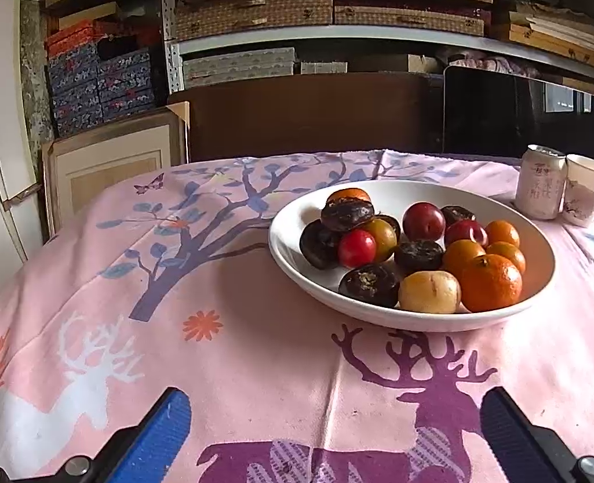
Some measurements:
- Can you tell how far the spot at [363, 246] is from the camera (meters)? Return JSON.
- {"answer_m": 0.262}
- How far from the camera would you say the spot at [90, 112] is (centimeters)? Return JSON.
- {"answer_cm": 122.9}
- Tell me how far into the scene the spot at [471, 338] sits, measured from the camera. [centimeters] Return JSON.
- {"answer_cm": 21.9}
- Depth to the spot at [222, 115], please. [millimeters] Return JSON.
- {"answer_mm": 1169}
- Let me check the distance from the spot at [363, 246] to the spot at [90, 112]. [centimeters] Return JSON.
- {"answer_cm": 143.5}
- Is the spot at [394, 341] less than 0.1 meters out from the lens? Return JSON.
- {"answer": false}
